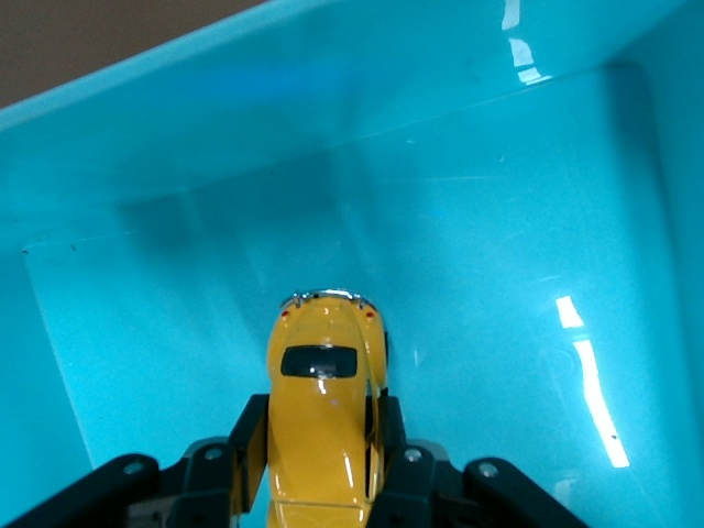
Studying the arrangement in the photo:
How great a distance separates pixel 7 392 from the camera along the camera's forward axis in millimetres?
210

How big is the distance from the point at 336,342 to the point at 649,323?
125 millimetres

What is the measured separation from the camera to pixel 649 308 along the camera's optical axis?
0.166m

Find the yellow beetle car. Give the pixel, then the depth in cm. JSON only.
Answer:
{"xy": [318, 406], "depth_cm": 14.1}

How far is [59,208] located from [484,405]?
20.8 cm

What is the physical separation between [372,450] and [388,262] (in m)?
0.076

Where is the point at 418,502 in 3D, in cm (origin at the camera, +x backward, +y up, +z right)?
(-9.1, -5.1, 1.4)

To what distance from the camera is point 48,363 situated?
23.1cm

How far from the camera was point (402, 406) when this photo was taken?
195 millimetres

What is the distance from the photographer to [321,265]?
19.1cm

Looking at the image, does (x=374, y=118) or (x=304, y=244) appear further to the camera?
(x=304, y=244)

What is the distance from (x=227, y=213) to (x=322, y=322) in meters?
0.079

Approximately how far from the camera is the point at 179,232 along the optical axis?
8.04 inches

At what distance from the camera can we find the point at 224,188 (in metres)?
0.196

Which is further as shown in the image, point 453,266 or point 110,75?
point 453,266

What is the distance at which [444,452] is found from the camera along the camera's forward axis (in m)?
0.164

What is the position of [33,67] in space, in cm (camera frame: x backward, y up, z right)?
(-20.7, 9.7, -15.8)

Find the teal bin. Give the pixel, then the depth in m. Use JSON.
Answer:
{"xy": [462, 209], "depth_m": 0.174}
